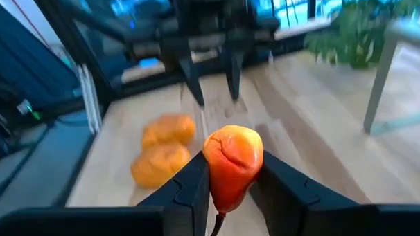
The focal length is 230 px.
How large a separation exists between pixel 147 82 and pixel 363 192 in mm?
512

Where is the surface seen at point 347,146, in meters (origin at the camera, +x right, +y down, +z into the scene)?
(0.191, 0.039, 0.306)

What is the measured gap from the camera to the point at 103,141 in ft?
1.498

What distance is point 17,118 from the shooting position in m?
0.579

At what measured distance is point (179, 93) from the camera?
534mm

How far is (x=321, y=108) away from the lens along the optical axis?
376mm

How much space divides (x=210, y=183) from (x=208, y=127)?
0.317 metres

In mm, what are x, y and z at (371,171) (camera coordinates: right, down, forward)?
(198, 65, 268)

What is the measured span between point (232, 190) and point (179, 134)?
27.3 cm

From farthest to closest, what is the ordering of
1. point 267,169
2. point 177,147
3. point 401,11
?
point 401,11 → point 177,147 → point 267,169

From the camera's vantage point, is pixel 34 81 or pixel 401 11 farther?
pixel 34 81

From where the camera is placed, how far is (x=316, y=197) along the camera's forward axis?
61mm

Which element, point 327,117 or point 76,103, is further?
point 76,103

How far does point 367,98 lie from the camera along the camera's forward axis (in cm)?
36.8

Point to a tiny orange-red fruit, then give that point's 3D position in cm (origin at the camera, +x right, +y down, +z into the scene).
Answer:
(232, 163), at (0.9, 1.8, 9.0)

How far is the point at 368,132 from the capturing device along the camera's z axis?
0.313m

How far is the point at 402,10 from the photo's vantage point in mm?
343

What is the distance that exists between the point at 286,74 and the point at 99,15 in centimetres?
42.6
